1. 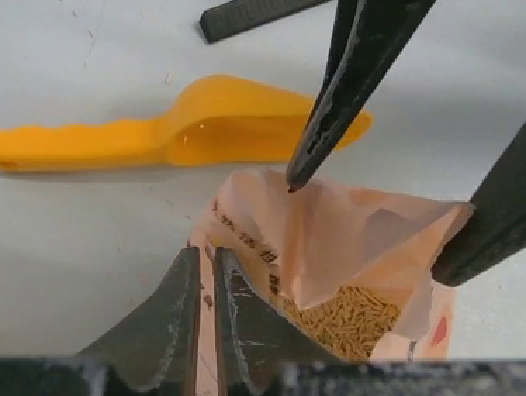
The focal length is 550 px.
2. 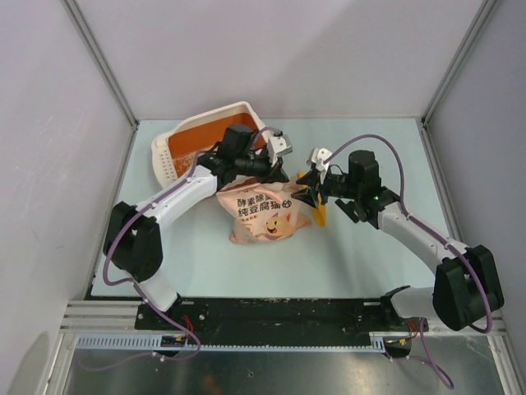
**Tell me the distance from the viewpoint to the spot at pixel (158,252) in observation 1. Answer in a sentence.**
It's 333 millimeters away.

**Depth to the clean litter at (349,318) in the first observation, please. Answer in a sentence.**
It's roughly 160 millimeters from the lens.

